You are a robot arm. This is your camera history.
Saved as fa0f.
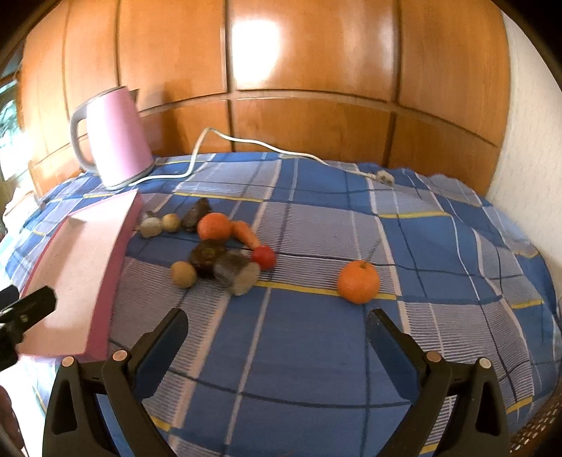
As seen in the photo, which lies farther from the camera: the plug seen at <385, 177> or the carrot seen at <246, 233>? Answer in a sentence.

I think the plug.

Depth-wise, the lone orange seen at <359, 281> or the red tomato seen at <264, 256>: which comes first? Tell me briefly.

The lone orange.

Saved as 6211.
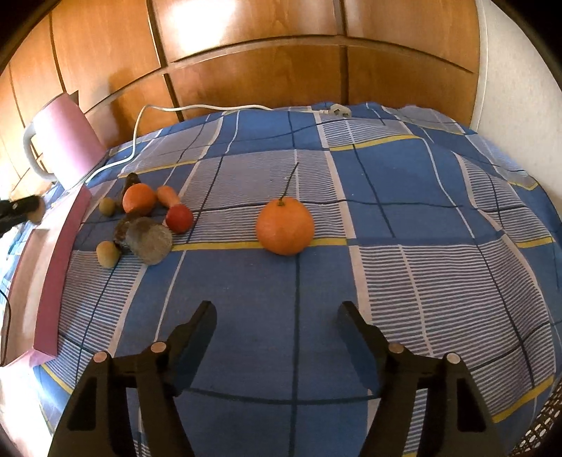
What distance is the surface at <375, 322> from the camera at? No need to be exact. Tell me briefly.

Roughly 11 centimeters.

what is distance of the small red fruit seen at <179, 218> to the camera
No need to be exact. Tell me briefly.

Close to 17 centimeters.

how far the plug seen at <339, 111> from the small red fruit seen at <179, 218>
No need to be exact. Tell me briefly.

Close to 30 centimeters.

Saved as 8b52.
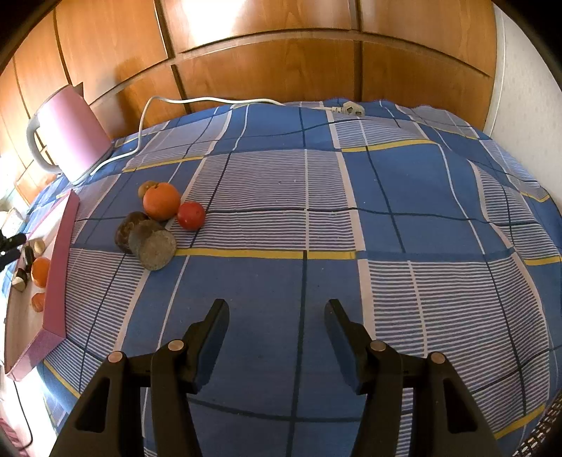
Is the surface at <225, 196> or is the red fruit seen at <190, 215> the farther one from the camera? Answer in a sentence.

It would be the surface at <225, 196>.

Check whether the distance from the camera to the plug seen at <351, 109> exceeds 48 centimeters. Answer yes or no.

No

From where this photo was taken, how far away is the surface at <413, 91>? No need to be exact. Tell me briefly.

About 31 centimeters.

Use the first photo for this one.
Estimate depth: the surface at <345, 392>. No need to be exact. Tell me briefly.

About 13 centimeters.

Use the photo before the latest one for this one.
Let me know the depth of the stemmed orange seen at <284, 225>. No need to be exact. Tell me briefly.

Estimated at 14 centimeters.

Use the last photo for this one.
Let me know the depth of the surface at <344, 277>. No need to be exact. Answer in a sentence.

It's about 14 centimeters away.

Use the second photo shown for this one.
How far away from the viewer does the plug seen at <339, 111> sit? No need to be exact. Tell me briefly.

Close to 30 centimeters.

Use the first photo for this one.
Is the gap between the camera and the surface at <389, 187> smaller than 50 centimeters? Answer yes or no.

Yes

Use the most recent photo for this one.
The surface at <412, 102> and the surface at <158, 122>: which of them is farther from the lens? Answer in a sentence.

The surface at <158, 122> sits farther back.

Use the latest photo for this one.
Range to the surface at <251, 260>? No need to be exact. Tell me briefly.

Somewhere near 16 centimeters.

